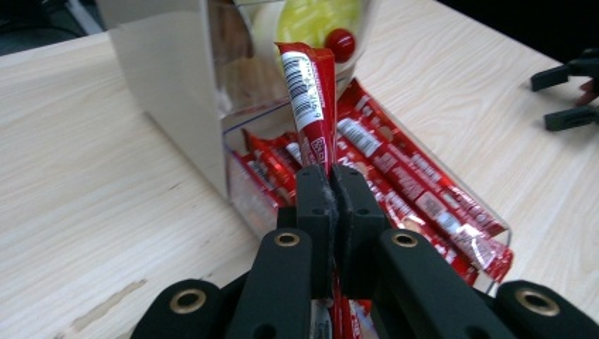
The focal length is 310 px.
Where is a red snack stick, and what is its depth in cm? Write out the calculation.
Position in the image: (489, 254)
Opposite edges: (340, 120), (506, 270)
Span in pixels = √((506 - 340)² + (270 - 120)²) = 224 px
Physical span ≈ 14.1 cm
Depth = focal length · physical span / span in pixels = 310 · 14.1 / 224 = 19.5 cm
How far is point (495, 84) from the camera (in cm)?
42.1
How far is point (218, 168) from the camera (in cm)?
20.7
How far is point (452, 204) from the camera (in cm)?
19.8
